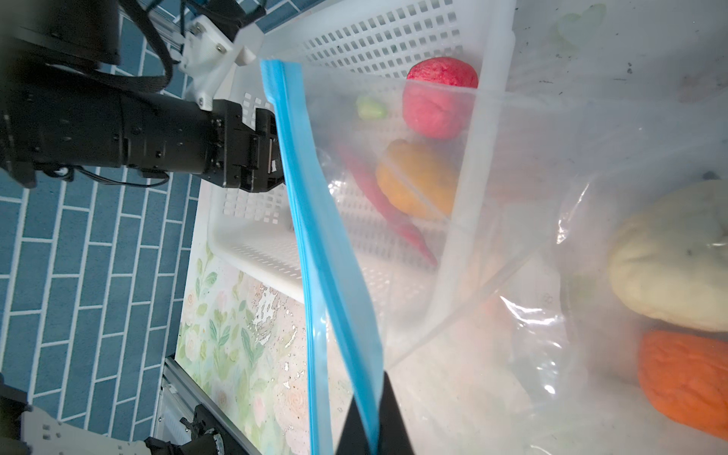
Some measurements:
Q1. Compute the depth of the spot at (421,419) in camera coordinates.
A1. about 27.3 centimetres

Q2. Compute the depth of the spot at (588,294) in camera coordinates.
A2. about 20.2 centimetres

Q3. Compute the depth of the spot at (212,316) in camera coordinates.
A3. about 54.3 centimetres

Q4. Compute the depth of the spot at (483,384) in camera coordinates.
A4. about 24.1 centimetres

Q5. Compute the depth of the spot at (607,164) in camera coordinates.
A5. about 20.7 centimetres

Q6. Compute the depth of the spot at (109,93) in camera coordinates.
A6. about 15.8 centimetres

